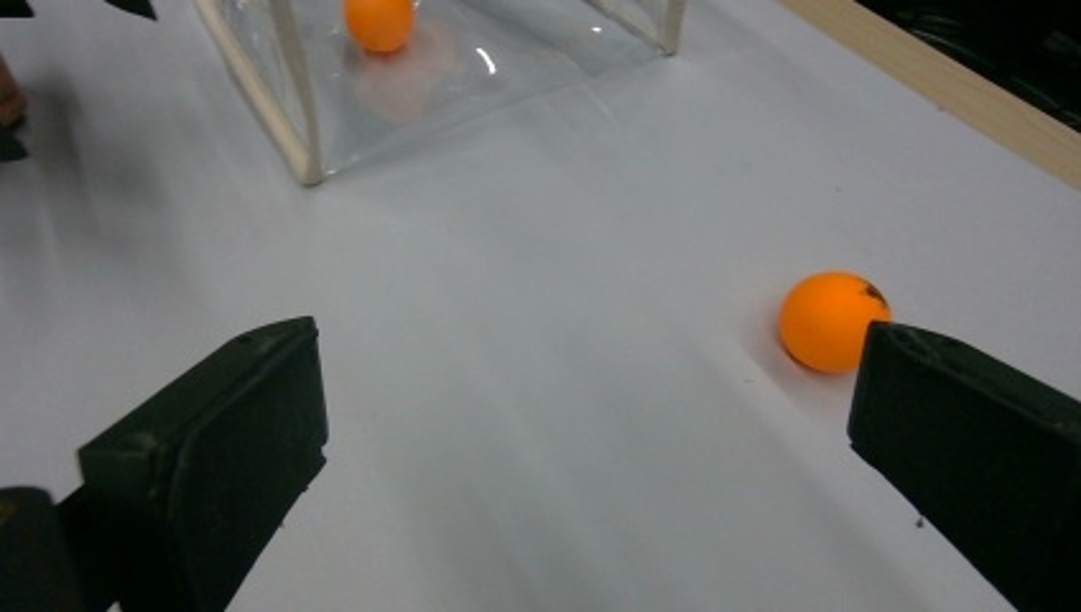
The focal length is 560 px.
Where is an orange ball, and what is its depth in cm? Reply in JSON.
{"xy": [834, 302], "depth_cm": 20.5}
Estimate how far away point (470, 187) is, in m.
0.27
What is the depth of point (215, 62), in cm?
31.8
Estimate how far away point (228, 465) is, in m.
0.06
